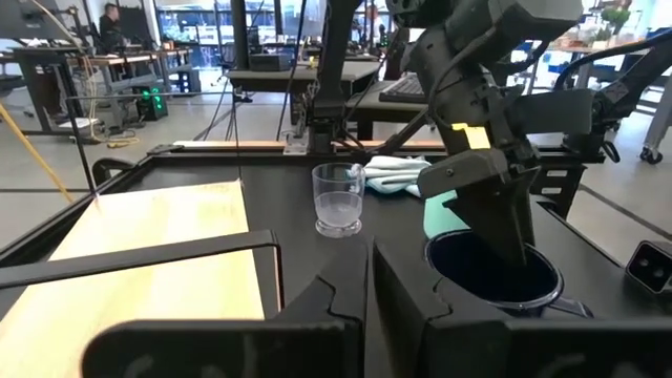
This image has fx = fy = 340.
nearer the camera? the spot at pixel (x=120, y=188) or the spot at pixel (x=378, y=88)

spot at pixel (x=120, y=188)

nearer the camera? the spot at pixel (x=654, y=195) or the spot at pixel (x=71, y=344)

spot at pixel (x=71, y=344)

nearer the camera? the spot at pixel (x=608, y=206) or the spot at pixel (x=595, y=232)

spot at pixel (x=595, y=232)

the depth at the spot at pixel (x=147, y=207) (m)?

0.46

